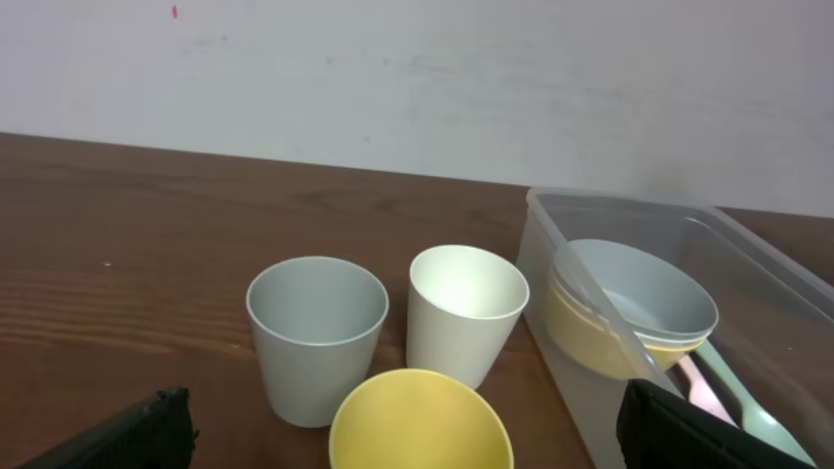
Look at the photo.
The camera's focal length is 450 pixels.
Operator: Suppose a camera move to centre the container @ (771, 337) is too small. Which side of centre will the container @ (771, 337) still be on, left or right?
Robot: Right
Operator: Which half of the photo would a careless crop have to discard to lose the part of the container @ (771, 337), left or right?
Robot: Right
